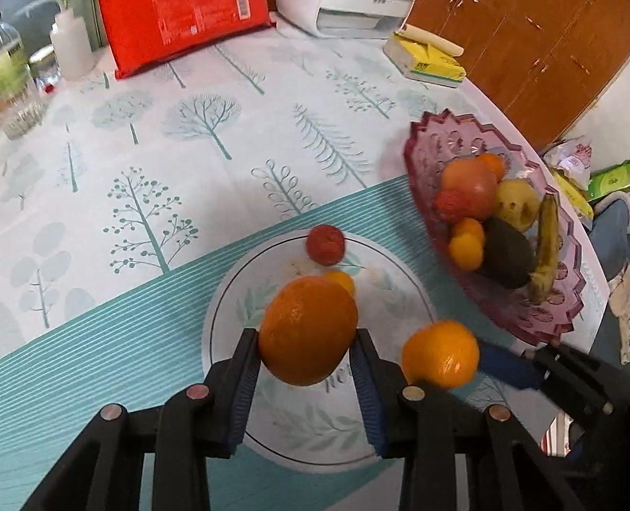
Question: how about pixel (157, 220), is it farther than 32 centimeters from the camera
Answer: nope

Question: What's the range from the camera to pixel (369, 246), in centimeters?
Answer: roughly 27.2 centimeters

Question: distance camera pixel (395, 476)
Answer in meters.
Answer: roughly 0.189 meters

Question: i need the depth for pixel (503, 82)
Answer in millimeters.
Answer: roughly 1317 millimeters

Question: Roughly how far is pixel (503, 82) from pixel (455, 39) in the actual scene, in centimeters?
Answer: roughly 44.4 centimeters

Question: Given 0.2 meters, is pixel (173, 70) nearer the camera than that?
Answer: nope

